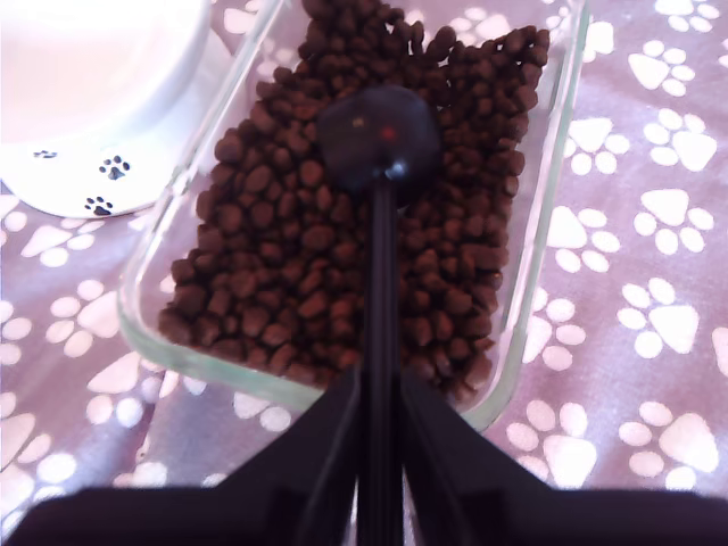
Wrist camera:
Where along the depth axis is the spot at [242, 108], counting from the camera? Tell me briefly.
Relative to the camera, the spot at [242, 108] sits at a depth of 18.5 centimetres.
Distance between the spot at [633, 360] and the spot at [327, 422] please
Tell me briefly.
The estimated distance from the spot at [327, 422] to the spot at [633, 360] is 14.7 centimetres.
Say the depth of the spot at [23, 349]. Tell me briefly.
The range from the camera to the spot at [23, 349] is 20.9 centimetres.
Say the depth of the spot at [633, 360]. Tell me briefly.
In this image, the depth of the spot at [633, 360] is roughly 19.9 centimetres.
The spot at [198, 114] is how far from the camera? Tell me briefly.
From where the picture was taken, the spot at [198, 114] is about 22.4 centimetres away.
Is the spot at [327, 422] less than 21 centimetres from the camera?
yes
